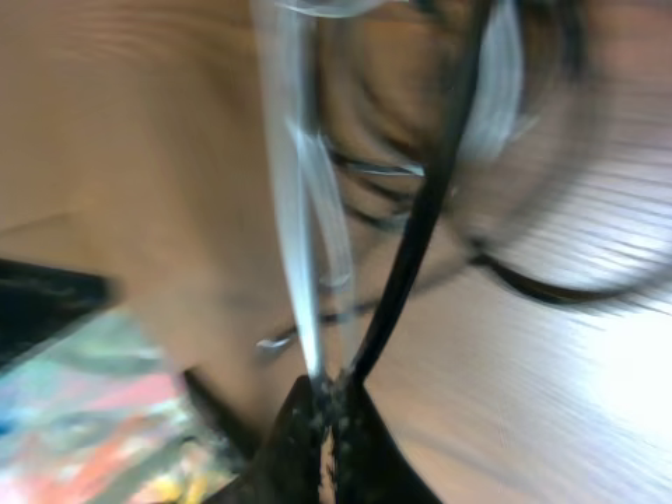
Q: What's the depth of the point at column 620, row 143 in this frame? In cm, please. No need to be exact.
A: about 14 cm
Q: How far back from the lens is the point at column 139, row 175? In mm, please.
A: about 498 mm
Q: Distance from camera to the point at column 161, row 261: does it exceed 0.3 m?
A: yes
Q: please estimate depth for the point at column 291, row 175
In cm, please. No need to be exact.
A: about 27 cm
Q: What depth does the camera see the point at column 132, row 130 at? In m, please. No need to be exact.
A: about 0.46 m
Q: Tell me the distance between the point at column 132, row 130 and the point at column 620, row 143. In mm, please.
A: about 449 mm
